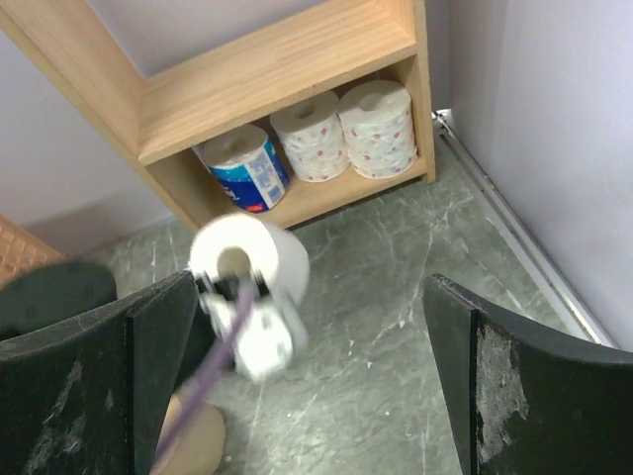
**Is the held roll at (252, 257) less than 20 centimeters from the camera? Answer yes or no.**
no

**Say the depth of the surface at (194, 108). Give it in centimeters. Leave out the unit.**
51.4

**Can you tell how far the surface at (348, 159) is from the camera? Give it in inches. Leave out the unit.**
26.3

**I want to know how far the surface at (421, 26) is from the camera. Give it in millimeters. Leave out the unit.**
450

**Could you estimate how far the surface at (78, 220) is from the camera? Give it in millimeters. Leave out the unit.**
788

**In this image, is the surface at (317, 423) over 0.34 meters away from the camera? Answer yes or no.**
yes

